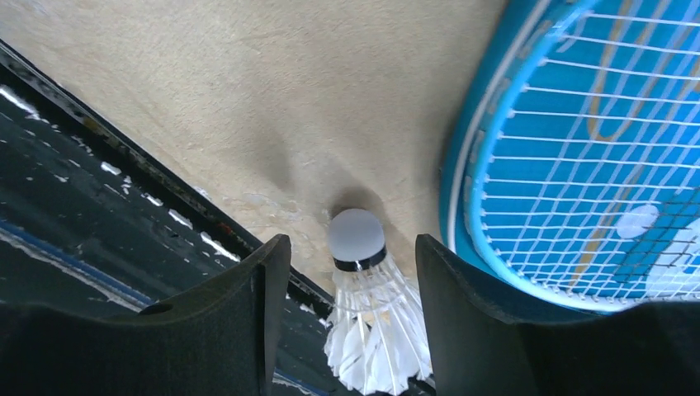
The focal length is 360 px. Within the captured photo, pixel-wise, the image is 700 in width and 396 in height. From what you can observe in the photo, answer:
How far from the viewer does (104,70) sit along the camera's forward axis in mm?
125

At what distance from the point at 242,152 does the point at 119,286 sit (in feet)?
0.355

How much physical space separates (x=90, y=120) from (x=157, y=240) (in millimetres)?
62

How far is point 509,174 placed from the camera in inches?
5.58

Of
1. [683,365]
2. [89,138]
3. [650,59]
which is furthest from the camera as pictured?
[89,138]

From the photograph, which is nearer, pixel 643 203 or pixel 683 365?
pixel 683 365

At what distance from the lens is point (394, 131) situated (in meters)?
0.149

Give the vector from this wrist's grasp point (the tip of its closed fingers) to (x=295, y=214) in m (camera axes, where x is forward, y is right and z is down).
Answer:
(0.024, -0.028, -0.010)

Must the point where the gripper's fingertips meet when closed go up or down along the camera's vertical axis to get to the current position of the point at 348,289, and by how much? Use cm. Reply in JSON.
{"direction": "down", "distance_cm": 2.5}

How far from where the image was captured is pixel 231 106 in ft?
0.451

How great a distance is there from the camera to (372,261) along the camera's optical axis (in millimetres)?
162

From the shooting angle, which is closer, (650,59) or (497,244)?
(650,59)

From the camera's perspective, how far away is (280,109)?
0.140m

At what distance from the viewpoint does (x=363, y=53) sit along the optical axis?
5.06 inches

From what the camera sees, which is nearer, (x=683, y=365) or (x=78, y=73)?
(x=683, y=365)

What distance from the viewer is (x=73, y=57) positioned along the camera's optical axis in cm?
12.2

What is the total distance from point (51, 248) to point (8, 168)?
0.143 ft

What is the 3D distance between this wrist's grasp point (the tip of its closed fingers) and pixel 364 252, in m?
0.013

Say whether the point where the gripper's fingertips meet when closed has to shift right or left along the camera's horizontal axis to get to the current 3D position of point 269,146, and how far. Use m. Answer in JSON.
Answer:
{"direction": "left", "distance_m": 0.035}

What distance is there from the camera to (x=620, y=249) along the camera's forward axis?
0.179m

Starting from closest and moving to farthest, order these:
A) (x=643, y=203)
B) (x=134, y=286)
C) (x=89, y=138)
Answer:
(x=89, y=138) < (x=643, y=203) < (x=134, y=286)

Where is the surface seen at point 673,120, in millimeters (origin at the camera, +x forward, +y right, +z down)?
(134, 120, -32)

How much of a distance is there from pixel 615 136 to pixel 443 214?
0.238ft

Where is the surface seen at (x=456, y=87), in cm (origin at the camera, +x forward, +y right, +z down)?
(13.9, 3.9, -4.5)

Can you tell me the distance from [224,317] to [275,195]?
0.317 ft

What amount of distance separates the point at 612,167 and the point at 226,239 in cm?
17.7

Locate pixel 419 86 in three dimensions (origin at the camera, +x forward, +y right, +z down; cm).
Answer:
(13.8, 2.4, -4.5)
